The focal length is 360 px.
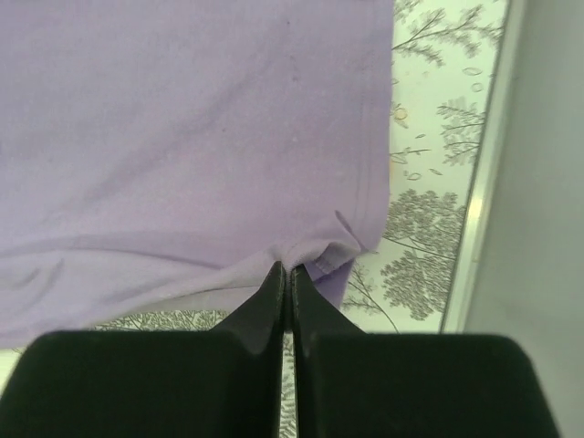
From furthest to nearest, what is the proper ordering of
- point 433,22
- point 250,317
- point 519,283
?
point 433,22 → point 519,283 → point 250,317

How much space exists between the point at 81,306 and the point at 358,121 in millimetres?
227

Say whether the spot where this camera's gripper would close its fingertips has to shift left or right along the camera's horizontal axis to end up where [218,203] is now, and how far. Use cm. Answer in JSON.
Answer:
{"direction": "left", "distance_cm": 4.9}

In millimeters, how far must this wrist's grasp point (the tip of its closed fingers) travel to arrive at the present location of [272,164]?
111

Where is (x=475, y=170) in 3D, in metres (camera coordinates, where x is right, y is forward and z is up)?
(0.127, 0.247, 0.037)

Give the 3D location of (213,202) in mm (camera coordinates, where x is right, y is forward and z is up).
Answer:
(-53, 243, 14)

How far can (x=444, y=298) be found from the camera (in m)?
0.25

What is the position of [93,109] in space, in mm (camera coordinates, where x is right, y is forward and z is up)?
(-135, 242, 78)

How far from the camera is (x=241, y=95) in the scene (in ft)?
0.79

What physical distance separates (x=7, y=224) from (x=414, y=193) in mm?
280

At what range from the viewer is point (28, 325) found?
24.6cm

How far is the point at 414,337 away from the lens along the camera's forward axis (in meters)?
0.03

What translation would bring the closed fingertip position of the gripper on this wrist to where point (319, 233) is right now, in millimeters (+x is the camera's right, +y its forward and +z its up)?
(20, 90, 12)

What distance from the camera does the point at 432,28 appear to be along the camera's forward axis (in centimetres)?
24.2

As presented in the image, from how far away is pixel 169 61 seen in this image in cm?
24.0

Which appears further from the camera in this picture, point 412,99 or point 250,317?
point 412,99

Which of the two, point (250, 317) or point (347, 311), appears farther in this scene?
point (347, 311)

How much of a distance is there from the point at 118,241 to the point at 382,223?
0.18 meters

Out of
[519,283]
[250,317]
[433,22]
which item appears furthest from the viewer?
[433,22]

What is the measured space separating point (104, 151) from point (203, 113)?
0.238ft

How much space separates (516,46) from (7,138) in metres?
0.35

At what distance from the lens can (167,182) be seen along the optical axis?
24.4 centimetres

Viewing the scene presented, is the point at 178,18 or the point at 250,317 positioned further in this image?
the point at 178,18

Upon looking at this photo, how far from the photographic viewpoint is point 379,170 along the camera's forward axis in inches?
9.56

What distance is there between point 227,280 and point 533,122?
0.23m

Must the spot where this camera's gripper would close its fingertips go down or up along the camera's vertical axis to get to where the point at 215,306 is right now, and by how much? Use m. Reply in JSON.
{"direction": "down", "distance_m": 0.038}

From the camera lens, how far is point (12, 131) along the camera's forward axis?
0.24m
